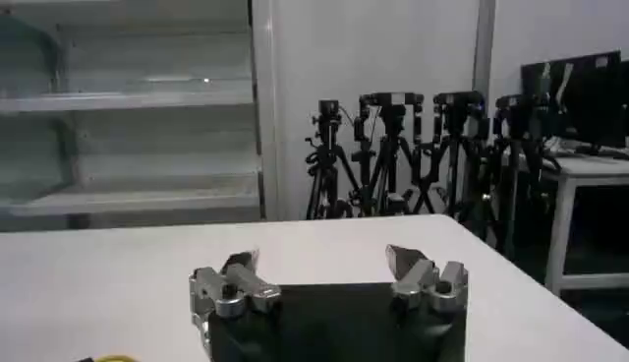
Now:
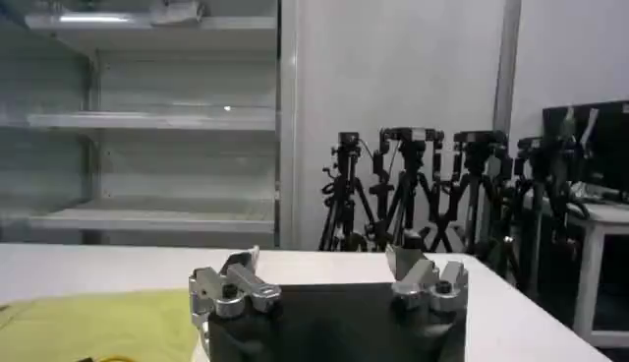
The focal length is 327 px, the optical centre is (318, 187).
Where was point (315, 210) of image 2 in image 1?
[300, 178]
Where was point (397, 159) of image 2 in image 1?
[378, 125]
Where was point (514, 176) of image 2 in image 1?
[492, 135]
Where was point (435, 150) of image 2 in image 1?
[415, 114]
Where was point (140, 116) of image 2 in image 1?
[112, 96]
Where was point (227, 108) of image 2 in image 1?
[205, 81]
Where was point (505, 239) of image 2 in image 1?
[483, 197]
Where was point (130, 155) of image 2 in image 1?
[107, 137]
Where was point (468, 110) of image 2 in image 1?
[447, 71]
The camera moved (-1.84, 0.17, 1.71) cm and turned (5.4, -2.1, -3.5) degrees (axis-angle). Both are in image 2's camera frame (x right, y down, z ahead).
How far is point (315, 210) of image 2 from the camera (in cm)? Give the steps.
In image 1: (300, 178)
Lens distortion: small
With the camera's turn undone = (300, 178) rotated by (-5.4, 2.1, 3.5) degrees = (312, 208)
Shift in x = 312 - 315 = -3 px, too small to triangulate
Depth ≈ 170.8 cm
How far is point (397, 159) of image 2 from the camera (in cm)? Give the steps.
In image 1: (378, 125)
Lens distortion: small
With the camera's turn undone = (378, 125) rotated by (-5.4, 2.1, 3.5) degrees = (392, 160)
Shift in x = 392 - 397 = -5 px, too small to triangulate
Depth ≈ 149.1 cm
